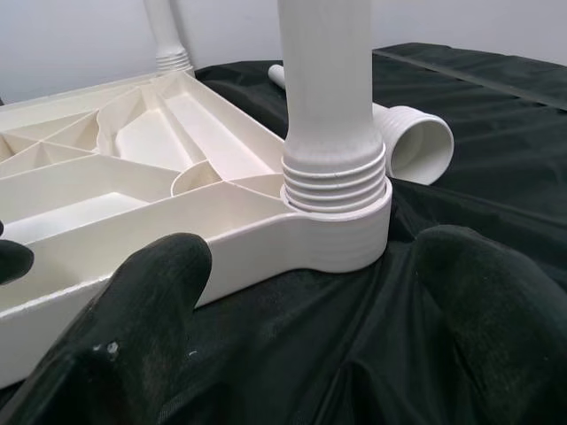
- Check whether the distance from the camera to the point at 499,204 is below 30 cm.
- Yes
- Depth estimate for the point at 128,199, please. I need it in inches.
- Approx. 10.6 in
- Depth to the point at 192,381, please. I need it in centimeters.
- Approx. 13.4 cm
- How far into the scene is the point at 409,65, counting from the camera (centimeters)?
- Approx. 51.0 cm
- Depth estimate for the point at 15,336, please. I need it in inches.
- Approx. 5.4 in
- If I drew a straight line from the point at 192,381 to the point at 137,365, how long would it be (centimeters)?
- Approx. 8.4 cm
